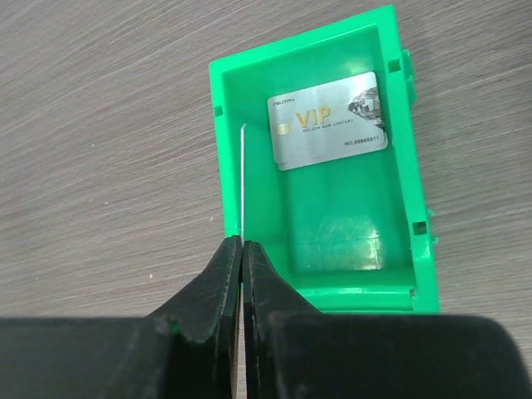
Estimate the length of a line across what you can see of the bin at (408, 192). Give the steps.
True size ≈ 11.9 cm
Opposite edges: (221, 184), (417, 158)
Size in the image = √((417 - 221)² + (184 - 158)²) = 198 px
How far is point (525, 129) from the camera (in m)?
0.256
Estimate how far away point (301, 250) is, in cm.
31.9
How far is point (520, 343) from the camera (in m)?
0.254
